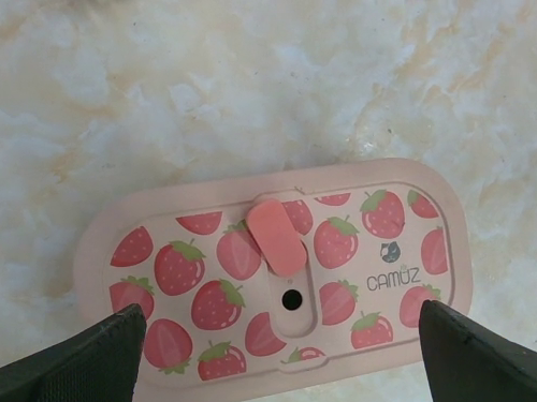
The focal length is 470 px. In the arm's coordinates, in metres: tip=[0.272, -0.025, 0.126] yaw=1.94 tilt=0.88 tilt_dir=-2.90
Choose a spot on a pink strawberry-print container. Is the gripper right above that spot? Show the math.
Pink strawberry-print container: pixel (256, 333)
Spot straight below the gripper: (263, 295)
Offset right in the picture ≈ -0.004 m
Offset up in the picture ≈ -0.018 m
Picture right, in the arm's axes = (cos(yaw), sin(yaw)) = (cos(1.94), sin(1.94)) = (-0.361, 0.933)
Picture up, in the arm's axes = (-sin(yaw), cos(yaw)) = (-0.933, -0.361)
Move = offset right × picture right + offset up × picture up = -0.004 × (-0.361, 0.933) + (-0.018) × (-0.933, -0.361) = (0.018, 0.003) m
New position = tip + move = (0.272, -0.025) + (0.018, 0.003) = (0.290, -0.022) m
Distance to move = √(0.018² + 0.003²) = 0.018 m
Lined up (within 0.02 m)? 0.018 < 0.02, so yes
